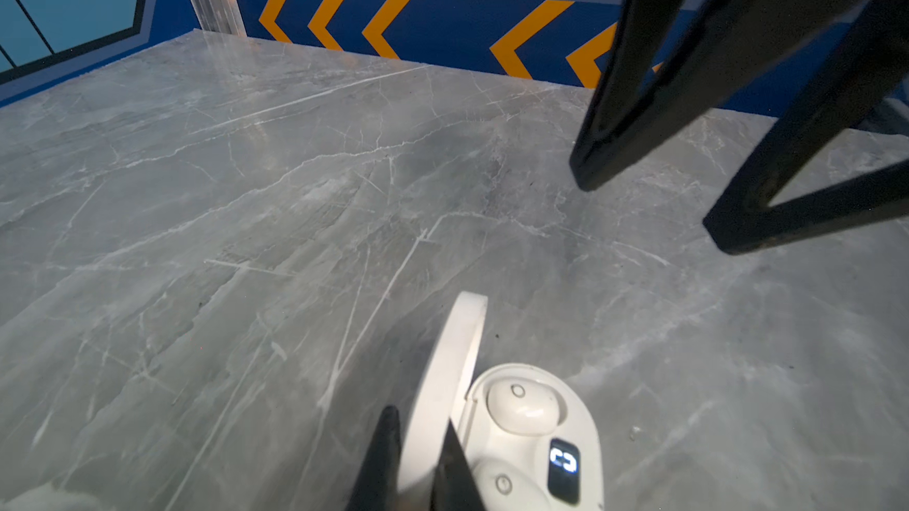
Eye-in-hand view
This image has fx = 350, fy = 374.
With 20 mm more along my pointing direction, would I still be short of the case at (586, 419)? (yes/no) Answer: no
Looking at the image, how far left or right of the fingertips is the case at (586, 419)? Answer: 54 mm right
